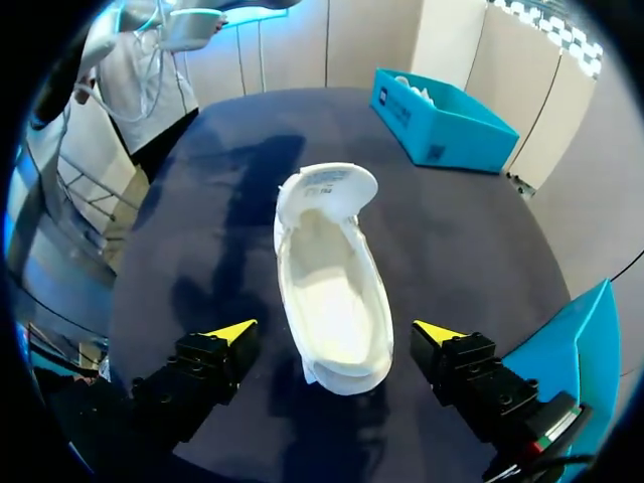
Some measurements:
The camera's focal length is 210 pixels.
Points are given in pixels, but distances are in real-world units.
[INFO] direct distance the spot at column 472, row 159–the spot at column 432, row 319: 397 mm.
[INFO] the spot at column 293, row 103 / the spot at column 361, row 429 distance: 820 mm.
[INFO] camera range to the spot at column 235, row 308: 245 mm.
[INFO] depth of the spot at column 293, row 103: 580 mm.
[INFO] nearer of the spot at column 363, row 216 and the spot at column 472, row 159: The spot at column 363, row 216.
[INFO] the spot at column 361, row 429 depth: 177 mm.
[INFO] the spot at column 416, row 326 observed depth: 103 mm.
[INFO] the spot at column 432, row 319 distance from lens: 249 mm.
